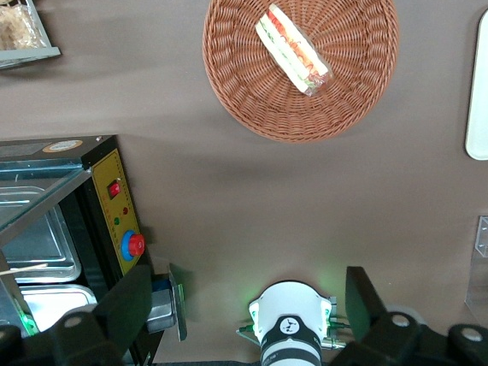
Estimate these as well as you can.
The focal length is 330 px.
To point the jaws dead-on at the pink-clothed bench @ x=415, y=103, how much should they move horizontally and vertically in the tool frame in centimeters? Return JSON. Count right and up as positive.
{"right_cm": null, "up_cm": null}
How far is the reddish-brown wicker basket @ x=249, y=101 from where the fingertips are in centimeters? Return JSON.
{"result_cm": 43.3}
